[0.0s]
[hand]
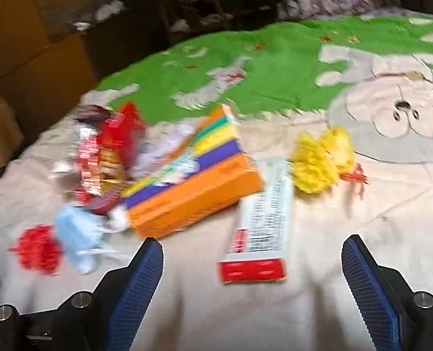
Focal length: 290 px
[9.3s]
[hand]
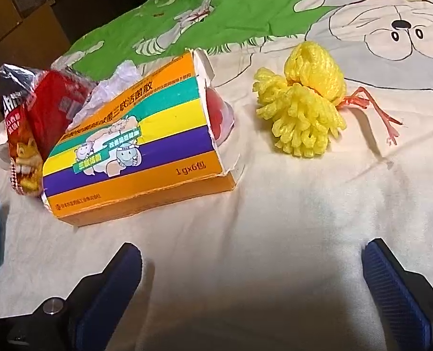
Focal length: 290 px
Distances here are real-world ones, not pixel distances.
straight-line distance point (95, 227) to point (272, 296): 11.5 cm
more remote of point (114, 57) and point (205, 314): point (114, 57)
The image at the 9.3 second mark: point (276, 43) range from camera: 23.3 cm
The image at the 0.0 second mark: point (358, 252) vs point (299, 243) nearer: point (358, 252)
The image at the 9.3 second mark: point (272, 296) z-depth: 10.5 cm
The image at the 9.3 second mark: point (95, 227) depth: 16.8 cm
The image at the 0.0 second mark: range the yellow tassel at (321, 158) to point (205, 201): 8.9 cm
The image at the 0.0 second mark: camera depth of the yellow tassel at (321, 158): 19.9 cm
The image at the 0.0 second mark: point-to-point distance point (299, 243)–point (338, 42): 42.4 cm
